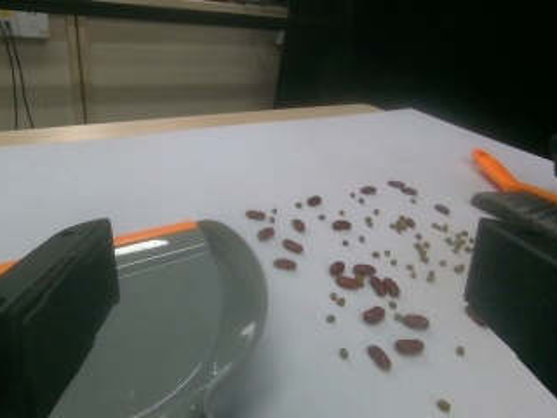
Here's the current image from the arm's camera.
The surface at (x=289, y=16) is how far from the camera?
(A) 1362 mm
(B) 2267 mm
A
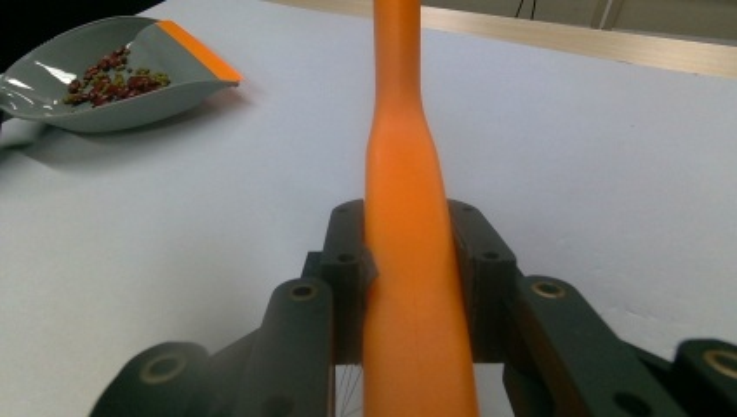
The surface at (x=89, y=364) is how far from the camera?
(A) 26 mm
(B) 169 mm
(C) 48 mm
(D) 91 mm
B
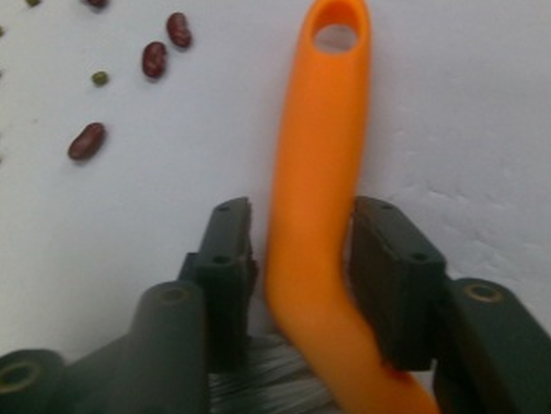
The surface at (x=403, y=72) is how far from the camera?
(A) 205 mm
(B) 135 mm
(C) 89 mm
B
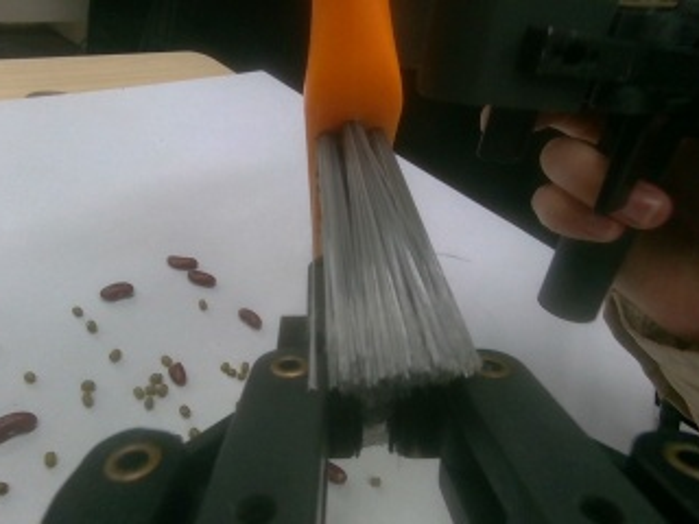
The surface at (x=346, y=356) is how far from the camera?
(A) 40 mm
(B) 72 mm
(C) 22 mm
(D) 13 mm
B
